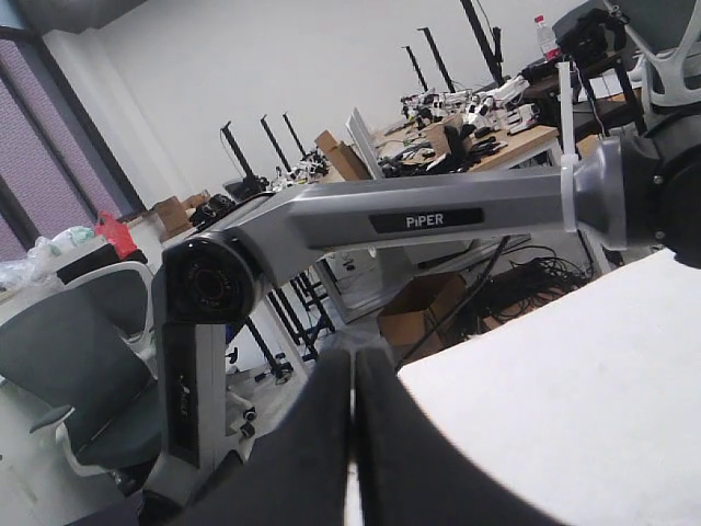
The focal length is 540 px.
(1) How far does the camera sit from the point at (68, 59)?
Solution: roughly 4.32m
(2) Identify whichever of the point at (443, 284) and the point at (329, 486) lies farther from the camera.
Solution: the point at (443, 284)
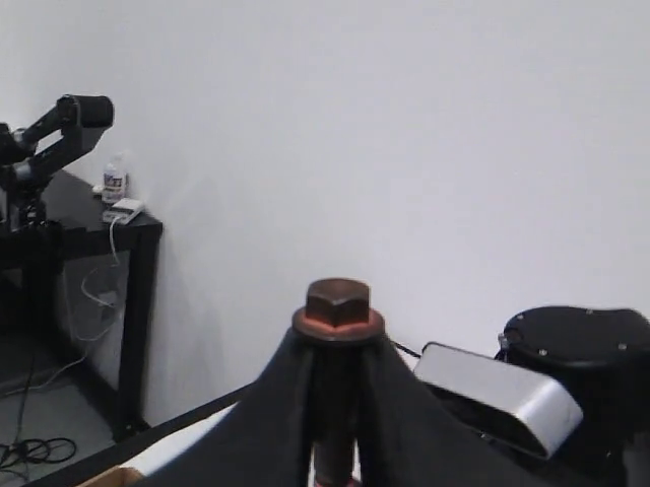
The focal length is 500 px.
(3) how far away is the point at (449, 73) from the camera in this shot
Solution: roughly 0.76m
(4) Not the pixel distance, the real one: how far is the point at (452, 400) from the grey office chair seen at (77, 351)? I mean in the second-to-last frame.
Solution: roughly 2.01m
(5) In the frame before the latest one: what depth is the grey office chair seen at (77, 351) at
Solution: roughly 2.23m
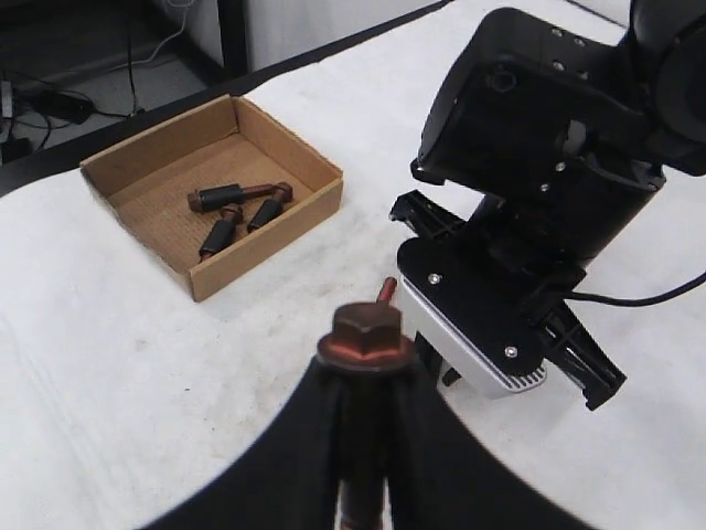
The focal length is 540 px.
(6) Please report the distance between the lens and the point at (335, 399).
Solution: roughly 0.10m
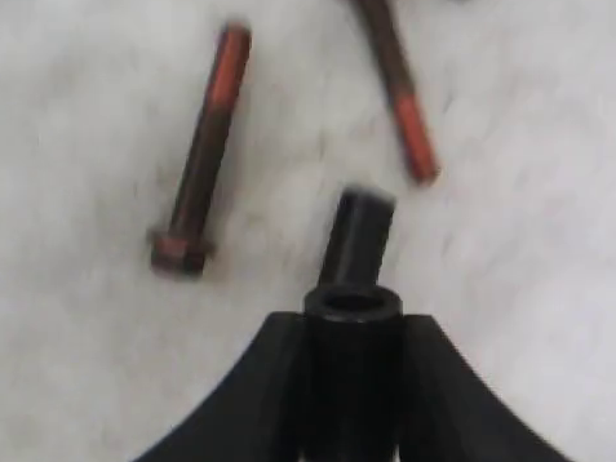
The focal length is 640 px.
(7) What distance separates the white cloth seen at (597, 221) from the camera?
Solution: roughly 0.27m
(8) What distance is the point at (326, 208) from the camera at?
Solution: roughly 0.24m
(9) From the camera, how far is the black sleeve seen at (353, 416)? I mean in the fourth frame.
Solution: roughly 0.11m
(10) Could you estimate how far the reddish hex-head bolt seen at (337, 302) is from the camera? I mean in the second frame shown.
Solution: roughly 0.10m
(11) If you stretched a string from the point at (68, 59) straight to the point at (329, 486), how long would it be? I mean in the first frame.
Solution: roughly 5.03m
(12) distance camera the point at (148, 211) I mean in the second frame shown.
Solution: roughly 1.47m
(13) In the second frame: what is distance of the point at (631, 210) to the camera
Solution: roughly 0.63m
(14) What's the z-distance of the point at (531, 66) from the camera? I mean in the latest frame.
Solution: roughly 0.27m
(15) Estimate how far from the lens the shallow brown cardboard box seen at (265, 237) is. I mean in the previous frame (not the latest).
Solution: roughly 0.42m
